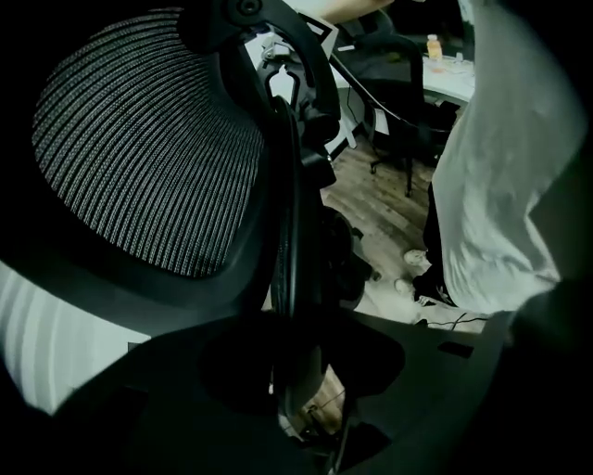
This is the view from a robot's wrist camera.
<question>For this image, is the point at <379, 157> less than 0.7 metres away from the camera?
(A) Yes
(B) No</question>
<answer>B</answer>
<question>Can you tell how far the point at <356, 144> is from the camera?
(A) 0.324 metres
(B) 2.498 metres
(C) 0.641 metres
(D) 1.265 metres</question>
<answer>D</answer>
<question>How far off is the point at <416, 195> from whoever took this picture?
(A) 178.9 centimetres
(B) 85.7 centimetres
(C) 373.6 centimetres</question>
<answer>B</answer>
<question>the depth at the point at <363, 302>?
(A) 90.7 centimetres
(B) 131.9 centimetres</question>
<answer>A</answer>
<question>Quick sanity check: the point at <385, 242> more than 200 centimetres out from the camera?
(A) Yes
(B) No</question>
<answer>B</answer>
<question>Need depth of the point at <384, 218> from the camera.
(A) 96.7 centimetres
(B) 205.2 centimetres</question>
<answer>A</answer>
